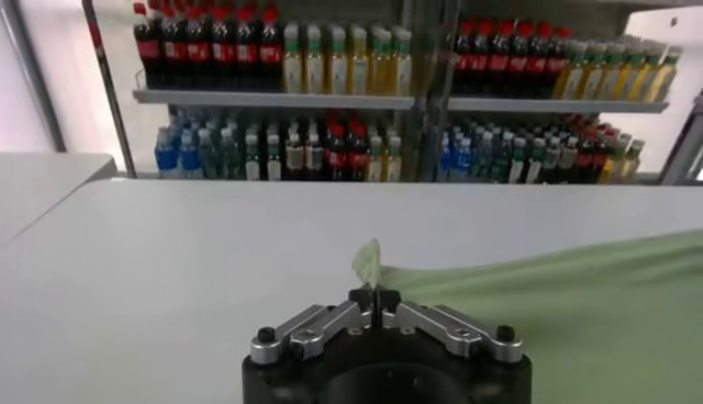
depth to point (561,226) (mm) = 409
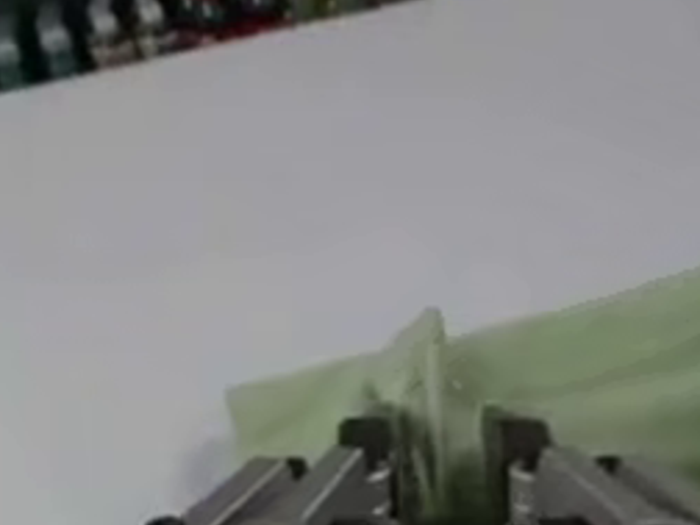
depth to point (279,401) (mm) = 283
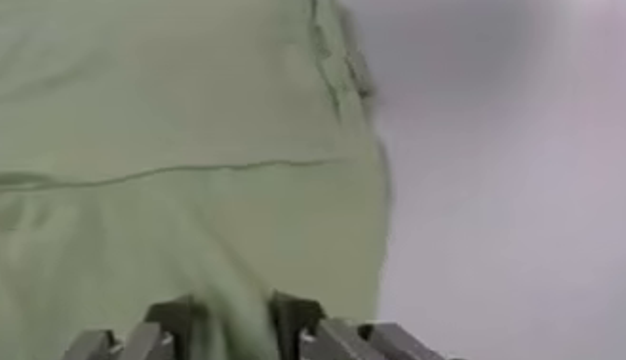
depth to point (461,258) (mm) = 314
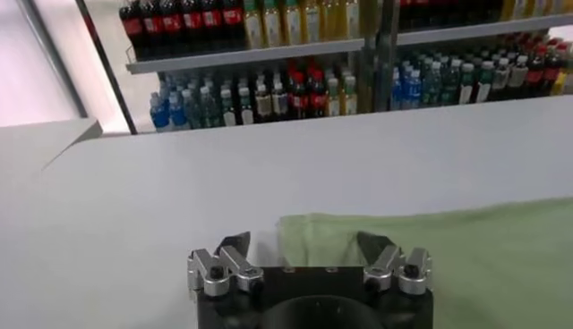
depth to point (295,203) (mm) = 273
